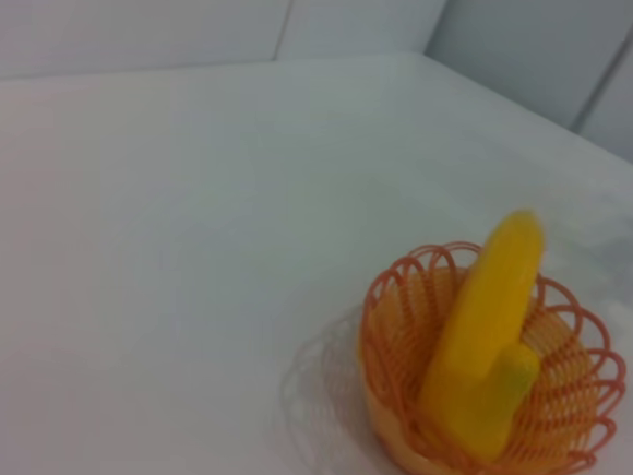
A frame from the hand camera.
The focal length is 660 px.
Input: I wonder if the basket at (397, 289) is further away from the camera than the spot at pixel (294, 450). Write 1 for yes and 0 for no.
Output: 1
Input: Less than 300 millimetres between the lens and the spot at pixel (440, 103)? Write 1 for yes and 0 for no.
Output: 0
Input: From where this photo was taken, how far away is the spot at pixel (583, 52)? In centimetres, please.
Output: Approx. 89.2 centimetres
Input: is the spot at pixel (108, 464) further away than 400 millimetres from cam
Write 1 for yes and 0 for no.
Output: 0
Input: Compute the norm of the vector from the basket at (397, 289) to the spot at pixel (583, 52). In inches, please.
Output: Approx. 26.9 inches
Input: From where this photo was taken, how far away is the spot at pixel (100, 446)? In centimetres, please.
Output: Approx. 25.5 centimetres
